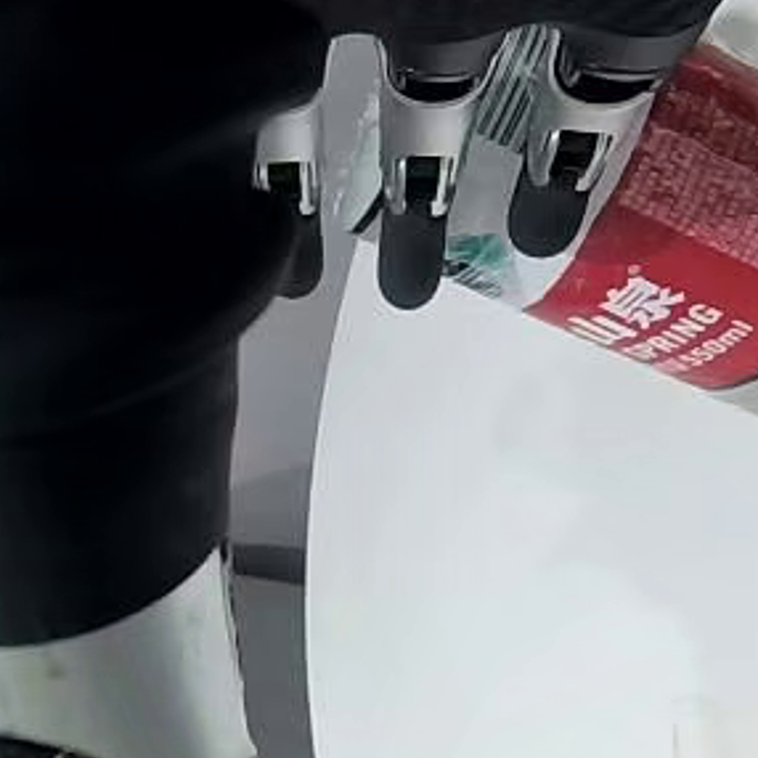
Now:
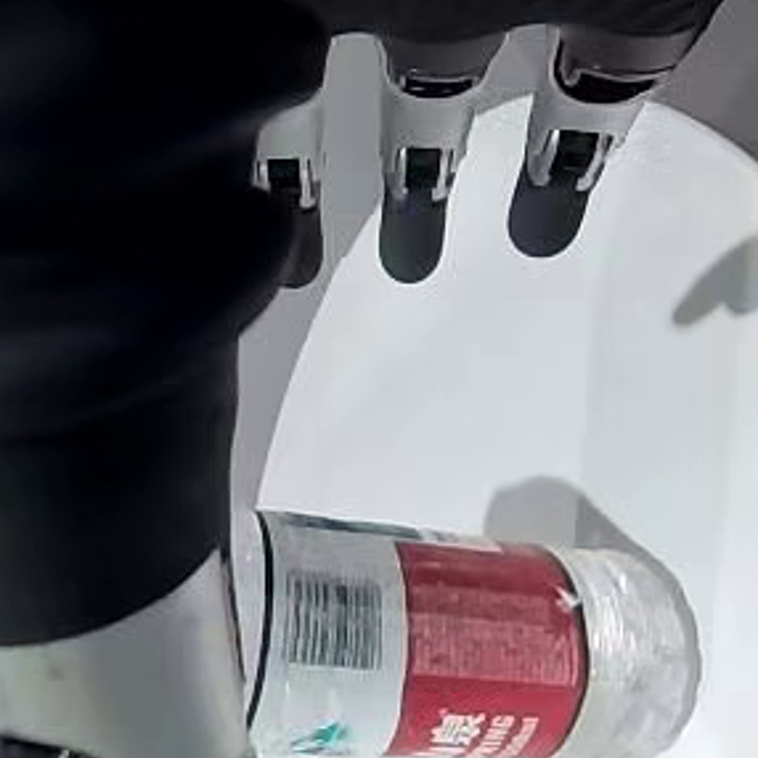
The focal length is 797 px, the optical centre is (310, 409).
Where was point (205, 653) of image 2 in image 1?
on the gripper
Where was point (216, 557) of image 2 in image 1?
on the gripper
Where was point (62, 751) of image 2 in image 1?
on the gripper
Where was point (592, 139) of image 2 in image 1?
on the gripper
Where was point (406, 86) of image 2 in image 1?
on the gripper
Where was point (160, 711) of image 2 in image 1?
on the gripper
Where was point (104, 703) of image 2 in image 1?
on the gripper
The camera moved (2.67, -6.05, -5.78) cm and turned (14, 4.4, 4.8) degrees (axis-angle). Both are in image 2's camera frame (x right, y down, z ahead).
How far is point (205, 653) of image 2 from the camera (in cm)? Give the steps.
Same point in image 1: it moves with the camera, so can't triangulate
Depth ≈ 6.3 cm
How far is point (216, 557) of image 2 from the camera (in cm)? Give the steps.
Same point in image 1: it moves with the camera, so can't triangulate
Depth ≈ 6.3 cm
